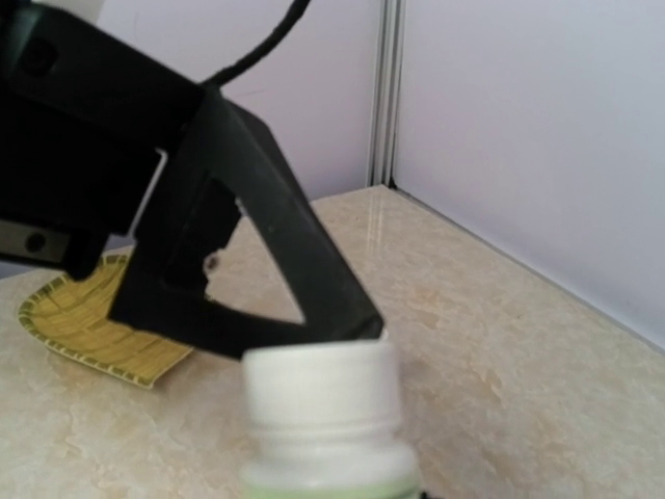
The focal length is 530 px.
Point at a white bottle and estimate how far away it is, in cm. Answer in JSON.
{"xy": [324, 408], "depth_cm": 7.2}
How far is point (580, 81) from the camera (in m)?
0.600
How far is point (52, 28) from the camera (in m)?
0.097
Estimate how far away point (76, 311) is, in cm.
56.3
